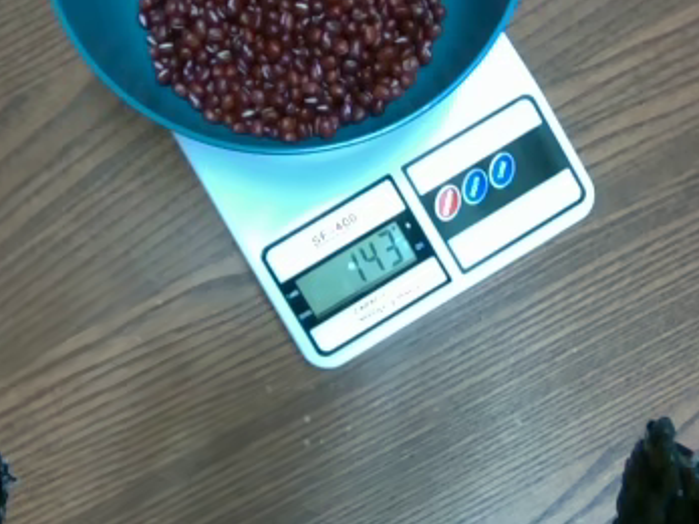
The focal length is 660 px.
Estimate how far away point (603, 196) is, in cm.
31.2
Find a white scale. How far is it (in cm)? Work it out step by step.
Location: (381, 222)
Edge pixels: (246, 259), (539, 90)
Apparent size = √((539 − 246)² + (259 − 90)²) = 338 px
True size ≈ 15.3 cm
Depth = focal length × true size / apparent size = 660 × 15.3 / 338 = 29.9 cm
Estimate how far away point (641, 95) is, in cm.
31.7
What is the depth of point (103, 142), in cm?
31.6
